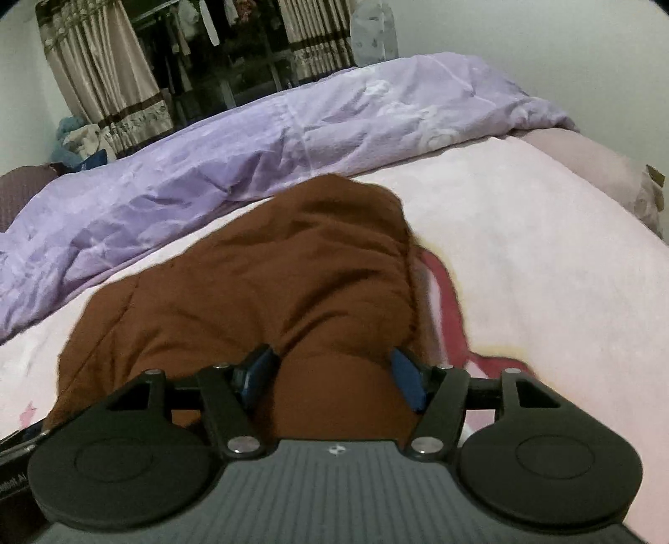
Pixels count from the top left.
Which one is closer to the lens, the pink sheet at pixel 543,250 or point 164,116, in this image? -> pink sheet at pixel 543,250
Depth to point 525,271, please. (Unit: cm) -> 23.0
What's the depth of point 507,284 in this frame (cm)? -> 22.7
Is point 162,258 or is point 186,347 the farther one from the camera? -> point 162,258
